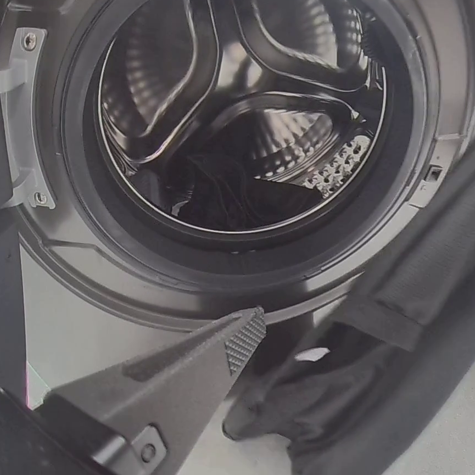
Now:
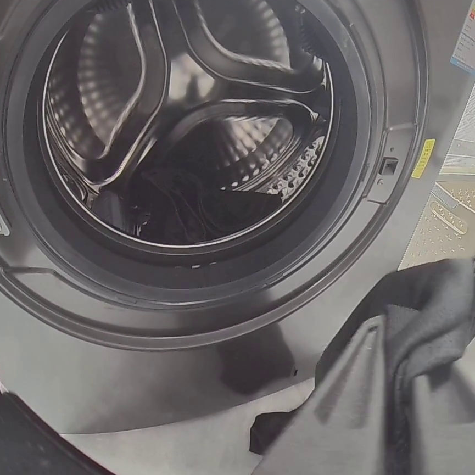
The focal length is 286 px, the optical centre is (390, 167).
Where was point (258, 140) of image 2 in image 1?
[297, 133]
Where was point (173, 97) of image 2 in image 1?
[221, 84]
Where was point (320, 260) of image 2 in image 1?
[356, 257]
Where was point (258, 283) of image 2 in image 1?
[297, 275]
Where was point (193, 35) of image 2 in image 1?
[246, 27]
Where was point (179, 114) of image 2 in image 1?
[225, 102]
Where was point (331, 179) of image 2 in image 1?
[377, 180]
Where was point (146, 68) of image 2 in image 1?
[198, 53]
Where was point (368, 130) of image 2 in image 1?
[419, 137]
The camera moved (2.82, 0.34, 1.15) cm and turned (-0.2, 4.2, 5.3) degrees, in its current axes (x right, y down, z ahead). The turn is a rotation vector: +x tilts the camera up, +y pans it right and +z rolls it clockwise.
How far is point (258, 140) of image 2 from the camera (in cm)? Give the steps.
In image 1: (297, 133)
Lens distortion: too large to triangulate
Depth ≈ 52.8 cm
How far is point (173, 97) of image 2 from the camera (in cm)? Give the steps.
In image 1: (221, 84)
Lens distortion: too large to triangulate
Depth ≈ 36.9 cm
